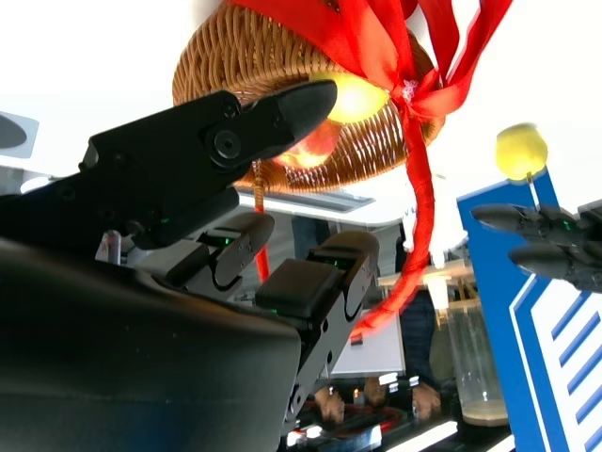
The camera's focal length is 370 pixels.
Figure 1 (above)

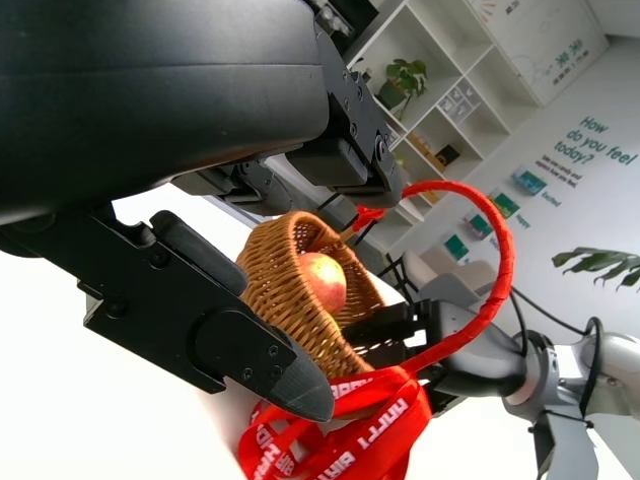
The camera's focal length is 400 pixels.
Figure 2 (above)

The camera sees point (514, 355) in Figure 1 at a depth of 1058 mm.
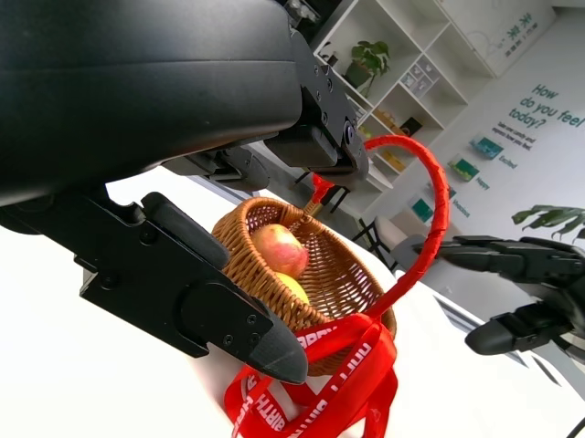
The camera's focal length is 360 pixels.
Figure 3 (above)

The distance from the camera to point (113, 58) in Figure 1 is 275 mm.
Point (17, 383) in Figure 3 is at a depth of 185 mm.
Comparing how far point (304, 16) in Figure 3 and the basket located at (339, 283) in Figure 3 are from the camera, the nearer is the basket located at (339, 283) in Figure 3.
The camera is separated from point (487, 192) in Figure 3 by 3094 mm.
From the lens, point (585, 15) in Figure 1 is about 298 mm away.
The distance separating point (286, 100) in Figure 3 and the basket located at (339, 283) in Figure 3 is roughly 346 mm.
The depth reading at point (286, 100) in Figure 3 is 90 mm.
